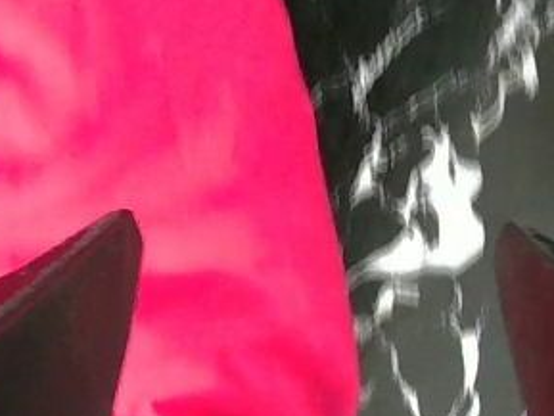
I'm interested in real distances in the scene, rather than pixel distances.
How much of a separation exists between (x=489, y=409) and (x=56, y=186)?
0.470 ft

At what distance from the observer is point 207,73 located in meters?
0.184

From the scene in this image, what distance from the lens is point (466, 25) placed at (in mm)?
184

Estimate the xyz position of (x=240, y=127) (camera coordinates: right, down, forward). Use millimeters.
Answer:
(-9, -21, 190)

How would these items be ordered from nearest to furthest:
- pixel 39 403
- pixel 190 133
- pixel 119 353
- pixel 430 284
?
pixel 39 403 → pixel 119 353 → pixel 190 133 → pixel 430 284

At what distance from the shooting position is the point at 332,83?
19.0 cm

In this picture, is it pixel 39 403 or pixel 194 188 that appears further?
pixel 194 188

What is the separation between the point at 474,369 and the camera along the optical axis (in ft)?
0.741

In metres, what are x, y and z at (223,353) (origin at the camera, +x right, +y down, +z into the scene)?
(-0.014, 0.040, 0.211)

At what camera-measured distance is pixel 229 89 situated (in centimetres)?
18.6

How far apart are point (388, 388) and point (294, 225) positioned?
0.063 metres

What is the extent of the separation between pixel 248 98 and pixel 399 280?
6.9cm

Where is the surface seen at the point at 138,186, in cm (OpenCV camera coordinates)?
(-3.5, -0.6, 19.7)

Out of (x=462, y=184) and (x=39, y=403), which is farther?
(x=462, y=184)

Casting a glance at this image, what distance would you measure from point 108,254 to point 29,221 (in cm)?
7.6

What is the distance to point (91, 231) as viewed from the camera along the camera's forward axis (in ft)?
0.451

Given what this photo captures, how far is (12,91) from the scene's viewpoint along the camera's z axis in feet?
0.610

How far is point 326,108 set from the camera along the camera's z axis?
7.58 inches

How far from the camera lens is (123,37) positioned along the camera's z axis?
7.12 inches

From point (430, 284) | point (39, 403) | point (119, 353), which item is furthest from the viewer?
point (430, 284)

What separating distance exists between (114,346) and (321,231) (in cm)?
7.8
